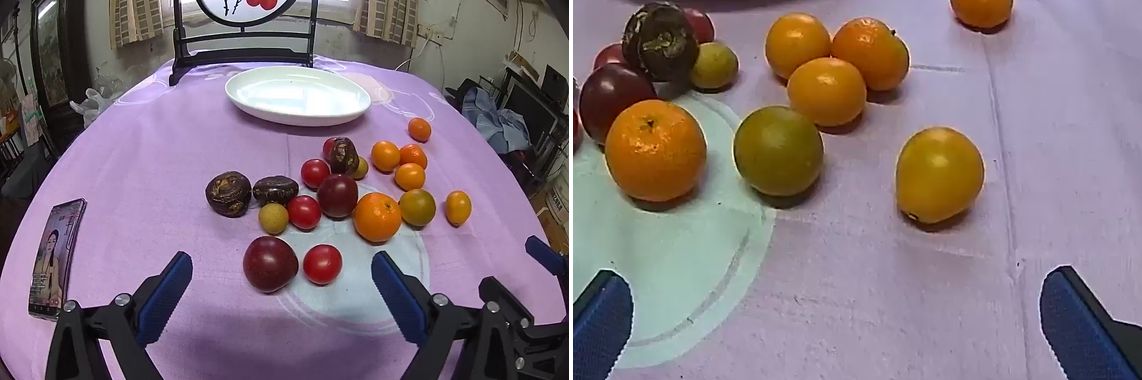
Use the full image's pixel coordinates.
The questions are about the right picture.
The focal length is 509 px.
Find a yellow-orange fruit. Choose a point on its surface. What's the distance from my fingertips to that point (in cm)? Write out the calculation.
Where the fingertips would meet: pixel (843, 270), depth ~ 12.9 cm
Yellow-orange fruit: pixel (940, 175), depth ~ 20.0 cm
Ahead = object depth - fingertip depth = 20.0 - 12.9 = 7.1 cm
Right of the fingertips ~ 3.9 cm
Down from the fingertips ~ -1.8 cm
Distance = sqrt(ahead**2 + right**2 + down**2) = sqrt(7.1**2 + 3.9**2 + (-1.8)**2) = 8.3 cm
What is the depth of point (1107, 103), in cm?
27.8
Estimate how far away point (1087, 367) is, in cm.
8.4
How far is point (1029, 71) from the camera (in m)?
0.301
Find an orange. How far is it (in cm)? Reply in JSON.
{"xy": [655, 149], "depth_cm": 19.8}
